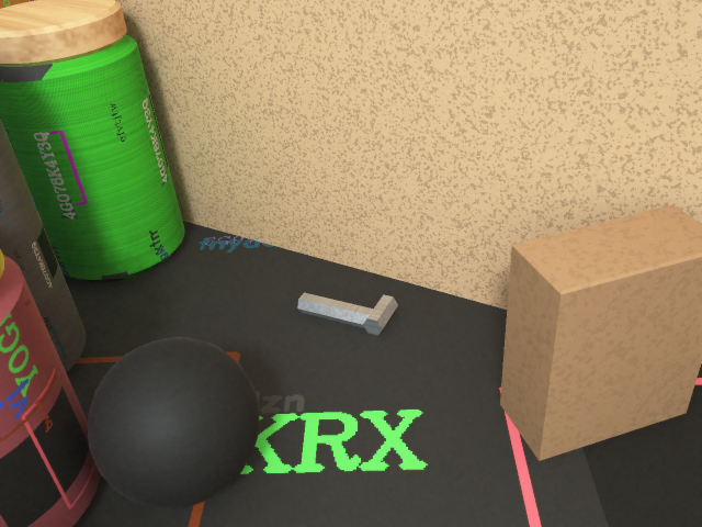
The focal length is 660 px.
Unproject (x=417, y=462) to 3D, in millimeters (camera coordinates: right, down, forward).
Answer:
(24, 72, 238)

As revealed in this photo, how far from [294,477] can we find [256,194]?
0.165 m

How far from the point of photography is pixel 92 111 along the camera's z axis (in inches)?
11.63

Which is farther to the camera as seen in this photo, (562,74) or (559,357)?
(562,74)

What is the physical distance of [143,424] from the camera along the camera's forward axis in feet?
0.647

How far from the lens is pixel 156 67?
340 millimetres

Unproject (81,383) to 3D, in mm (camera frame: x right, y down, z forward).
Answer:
(-117, 52, 286)

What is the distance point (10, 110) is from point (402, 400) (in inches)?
8.39

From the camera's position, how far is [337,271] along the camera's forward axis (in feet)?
1.117

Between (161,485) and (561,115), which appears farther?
(561,115)

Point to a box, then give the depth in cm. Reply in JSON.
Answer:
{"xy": [602, 329], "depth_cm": 20.5}

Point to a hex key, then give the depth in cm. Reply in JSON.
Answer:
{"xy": [350, 312], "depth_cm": 29.9}

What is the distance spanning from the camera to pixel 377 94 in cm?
27.9

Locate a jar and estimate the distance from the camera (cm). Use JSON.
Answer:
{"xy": [88, 137], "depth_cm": 30.0}

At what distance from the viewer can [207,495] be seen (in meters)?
0.212

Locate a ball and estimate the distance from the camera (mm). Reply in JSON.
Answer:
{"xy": [173, 423], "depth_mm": 198}

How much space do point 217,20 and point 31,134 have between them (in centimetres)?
9.9

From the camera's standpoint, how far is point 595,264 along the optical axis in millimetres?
201

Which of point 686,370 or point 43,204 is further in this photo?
point 43,204

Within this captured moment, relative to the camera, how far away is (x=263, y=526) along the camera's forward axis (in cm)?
22.1

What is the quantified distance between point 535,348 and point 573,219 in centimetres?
7.2
